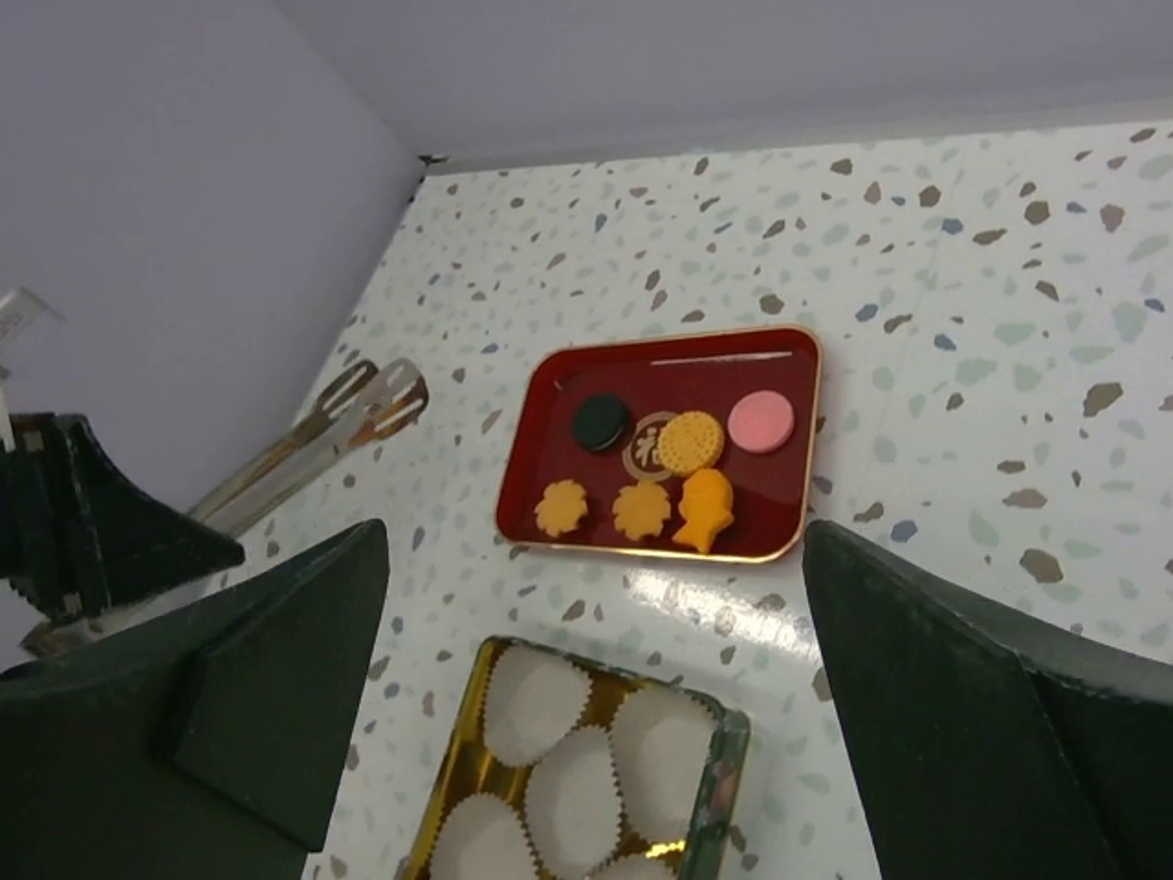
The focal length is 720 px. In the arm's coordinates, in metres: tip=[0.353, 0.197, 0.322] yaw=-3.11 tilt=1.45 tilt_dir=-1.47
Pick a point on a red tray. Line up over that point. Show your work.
Red tray: at (679, 374)
Where the gripper would land: (883, 751)
Error right in the image: about -0.093 m
Error up in the image: about 0.272 m
Image right, in the arm's axes = (cos(yaw), sin(yaw)) = (cos(-3.11), sin(-3.11)) = (-1.000, -0.032)
Image up, in the arm's axes = (-sin(yaw), cos(yaw)) = (0.032, -1.000)
Move = error right * image right + error up * image up = -0.093 * (-1.000, -0.032) + 0.272 * (0.032, -1.000) = (0.102, -0.269) m
New position = tip + move = (0.353, 0.197) + (0.102, -0.269) = (0.455, -0.072) m
Distance to move = sqrt(0.102^2 + (-0.269)^2) = 0.288 m
Lined up already (within 0.02 m)? 0.288 >= 0.02, so no
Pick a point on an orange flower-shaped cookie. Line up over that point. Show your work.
Orange flower-shaped cookie: at (642, 508)
Where the gripper would land: (883, 751)
Error right in the image: about -0.124 m
Error up in the image: about 0.162 m
Image right, in the arm's axes = (cos(yaw), sin(yaw)) = (cos(-3.11), sin(-3.11)) = (-1.000, -0.032)
Image up, in the arm's axes = (-sin(yaw), cos(yaw)) = (0.032, -1.000)
Move = error right * image right + error up * image up = -0.124 * (-1.000, -0.032) + 0.162 * (0.032, -1.000) = (0.129, -0.158) m
New position = tip + move = (0.353, 0.197) + (0.129, -0.158) = (0.482, 0.039) m
Distance to move = sqrt(0.129^2 + (-0.158)^2) = 0.204 m
Lined up already (within 0.02 m)? 0.204 >= 0.02, so no
